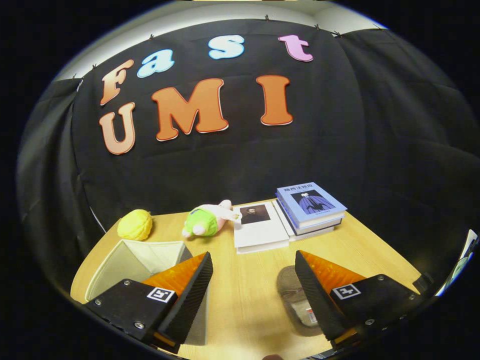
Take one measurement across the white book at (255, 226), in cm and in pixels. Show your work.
True span: about 15.3 cm
Edge pixels: (234, 230), (281, 223)
Span in the image = sqrt((281 - 234)^2 + (230 - 223)^2) = 48 px
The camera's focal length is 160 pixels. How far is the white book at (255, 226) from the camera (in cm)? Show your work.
Distance = focal length * true span / span in the image = 160 * 15.3 / 48 = 51.0 cm
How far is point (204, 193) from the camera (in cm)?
80.4
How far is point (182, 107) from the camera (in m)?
0.629
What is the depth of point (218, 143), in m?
0.724
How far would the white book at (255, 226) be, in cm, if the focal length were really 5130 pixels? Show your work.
Distance = focal length * true span / span in the image = 5130 * 15.3 / 48 = 1635.2 cm
